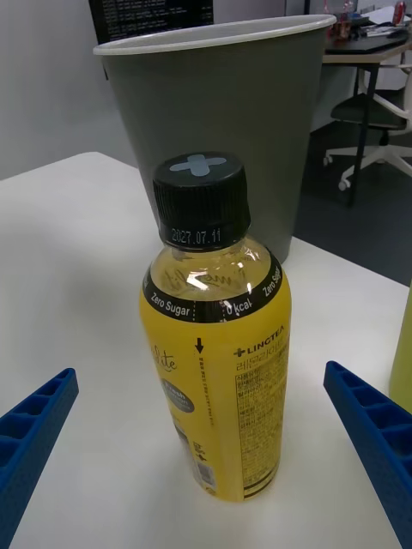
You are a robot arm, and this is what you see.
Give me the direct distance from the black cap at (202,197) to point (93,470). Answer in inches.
9 inches.
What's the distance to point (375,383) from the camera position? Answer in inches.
11 inches.
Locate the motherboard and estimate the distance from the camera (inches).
No motherboard in view, so I can't say.
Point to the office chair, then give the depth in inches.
(378,111), 70 inches
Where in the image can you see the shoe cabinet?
This photo doesn't show any shoe cabinet.
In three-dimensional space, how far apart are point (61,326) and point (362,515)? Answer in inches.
12 inches.
